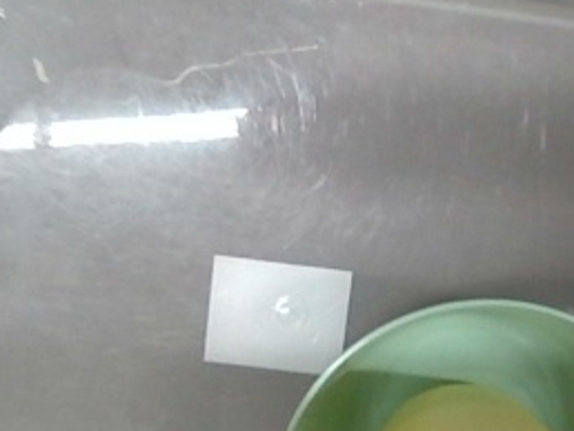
Q: What distance separates the point at (379, 389) from the point at (268, 125) (inches)?
A: 4 inches
Q: Tell me the distance from the camera to the point at (490, 383). (Unit: inches)
A: 11 inches
Q: What's the depth of the point at (241, 63) in this frame (inches)?
A: 11 inches
Q: Report the depth value at the point at (379, 389). (Unit: inches)
A: 11 inches
Q: Camera-to-point at (439, 247) range (inches)?
A: 11 inches
Q: depth of the point at (256, 321)
(Unit: inches)
A: 11 inches
